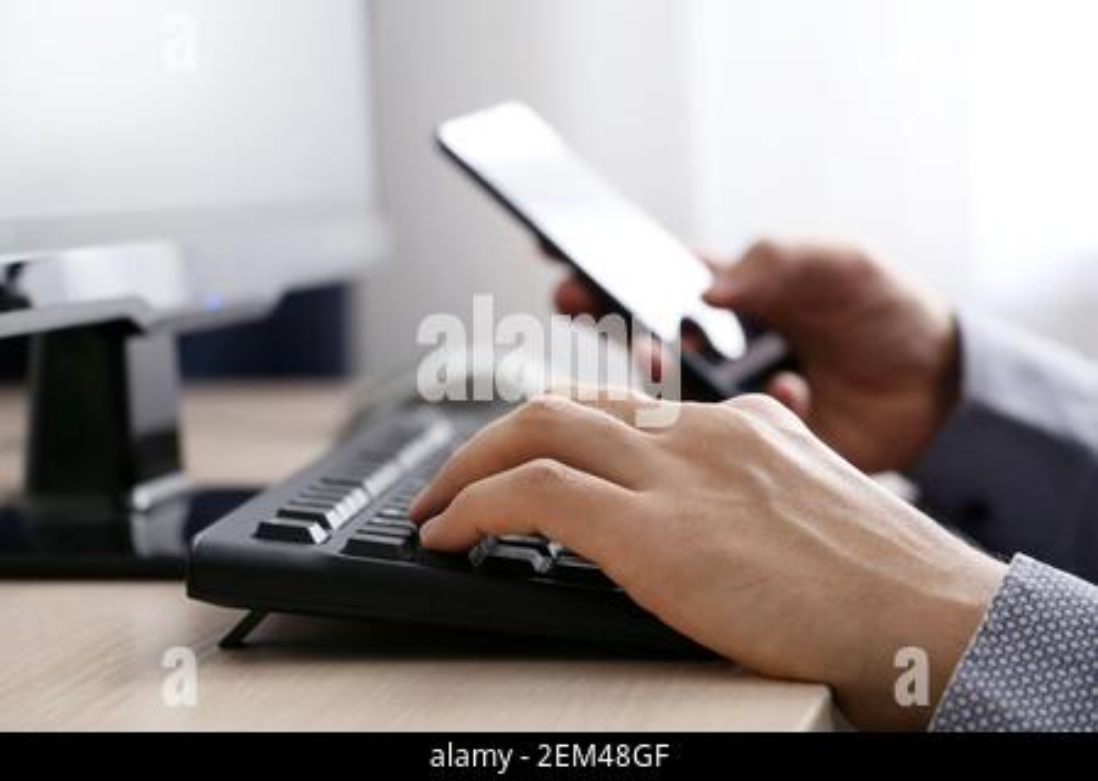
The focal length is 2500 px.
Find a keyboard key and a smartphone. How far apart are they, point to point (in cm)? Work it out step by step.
Keyboard key: pixel (508, 560), depth ~ 68.9 cm
Smartphone: pixel (613, 247), depth ~ 98.4 cm
Gap in the image plane ~ 10.9 cm
Depth gap = 98.4 - 68.9 = 29.5 cm
Straight-line distance = sqrt(gap in the image plane**2 + depth gap**2) = sqrt(10.9**2 + 29.5**2) = 31.4 cm
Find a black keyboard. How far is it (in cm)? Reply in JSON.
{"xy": [384, 552], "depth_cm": 69.5}
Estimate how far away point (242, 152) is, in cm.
104.4
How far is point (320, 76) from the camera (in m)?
1.189
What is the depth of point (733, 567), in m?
0.671
